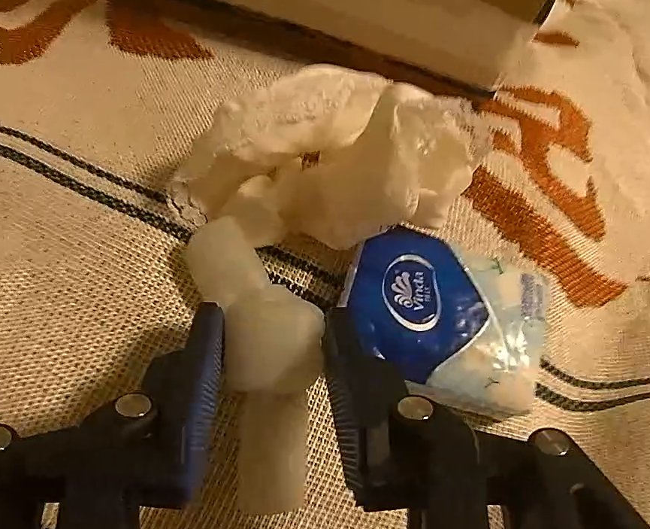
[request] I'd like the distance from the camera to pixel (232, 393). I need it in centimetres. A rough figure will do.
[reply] About 13 cm.
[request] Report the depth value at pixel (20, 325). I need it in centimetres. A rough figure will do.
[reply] About 12 cm.
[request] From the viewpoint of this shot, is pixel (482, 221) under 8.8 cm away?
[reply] Nope.
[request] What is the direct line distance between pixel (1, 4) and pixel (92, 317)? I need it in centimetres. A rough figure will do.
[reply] About 20 cm.
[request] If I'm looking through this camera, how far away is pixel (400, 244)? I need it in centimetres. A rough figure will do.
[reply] About 15 cm.
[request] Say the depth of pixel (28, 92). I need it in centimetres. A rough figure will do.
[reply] About 16 cm.
